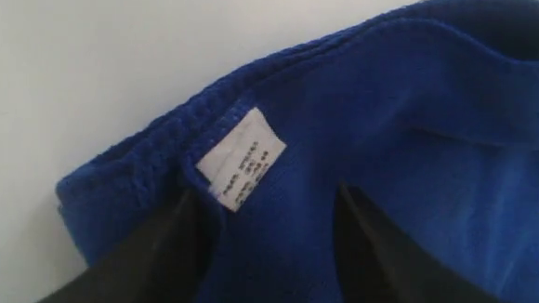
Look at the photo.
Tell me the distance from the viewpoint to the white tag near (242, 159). 13.1 centimetres
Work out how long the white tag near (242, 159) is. 2.7 centimetres
